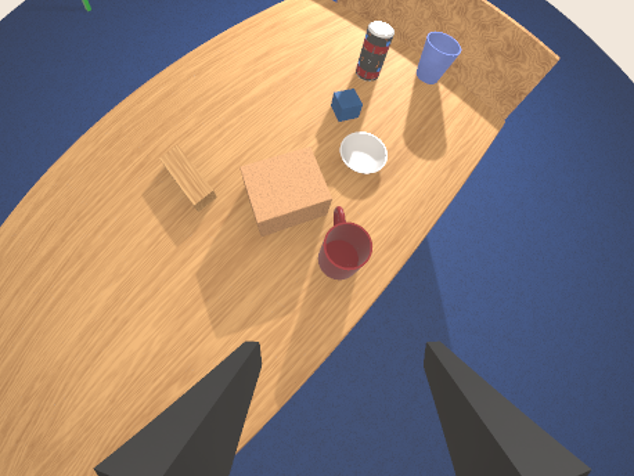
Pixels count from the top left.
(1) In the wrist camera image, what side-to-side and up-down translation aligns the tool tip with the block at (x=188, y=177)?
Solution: The move is 255 millimeters left and 87 millimeters up.
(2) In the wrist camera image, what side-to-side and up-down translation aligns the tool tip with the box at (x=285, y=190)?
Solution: The move is 84 millimeters left and 64 millimeters up.
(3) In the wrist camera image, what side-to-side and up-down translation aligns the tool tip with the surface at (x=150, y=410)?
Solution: The move is 303 millimeters left and 265 millimeters down.
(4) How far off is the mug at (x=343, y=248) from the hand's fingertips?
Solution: roughly 375 millimeters
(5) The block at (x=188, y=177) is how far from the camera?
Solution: I'd estimate 489 millimeters.
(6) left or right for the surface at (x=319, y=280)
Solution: I'm going with left.
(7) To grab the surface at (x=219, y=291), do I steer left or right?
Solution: Confirmed: left.
